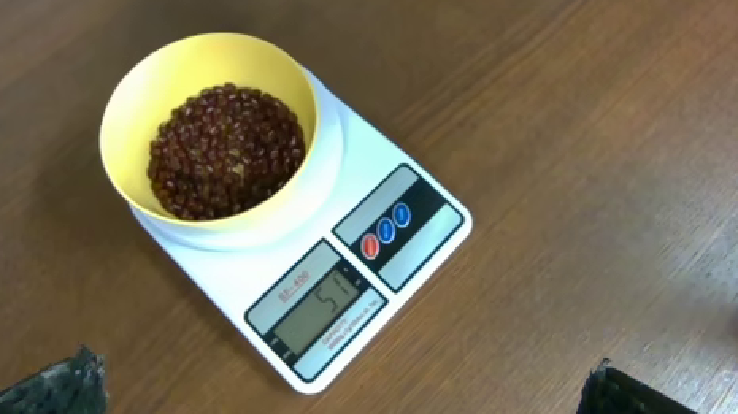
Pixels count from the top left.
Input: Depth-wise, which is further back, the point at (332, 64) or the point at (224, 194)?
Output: point at (332, 64)
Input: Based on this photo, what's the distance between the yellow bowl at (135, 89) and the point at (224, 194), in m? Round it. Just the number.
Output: 0.08
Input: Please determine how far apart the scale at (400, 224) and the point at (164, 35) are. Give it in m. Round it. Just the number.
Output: 0.25
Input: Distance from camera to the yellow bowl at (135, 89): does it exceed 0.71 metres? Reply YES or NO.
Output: NO
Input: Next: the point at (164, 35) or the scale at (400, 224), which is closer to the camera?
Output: scale at (400, 224)
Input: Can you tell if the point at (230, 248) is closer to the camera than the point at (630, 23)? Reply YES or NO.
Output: YES
